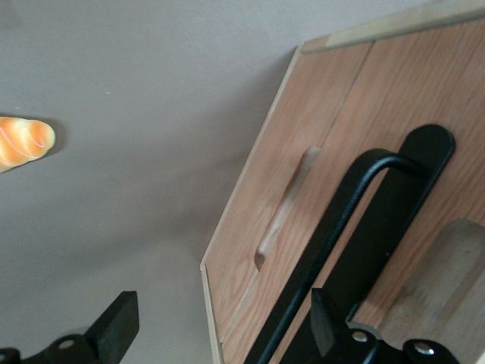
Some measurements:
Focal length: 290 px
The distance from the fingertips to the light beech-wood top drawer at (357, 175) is 9.3cm.
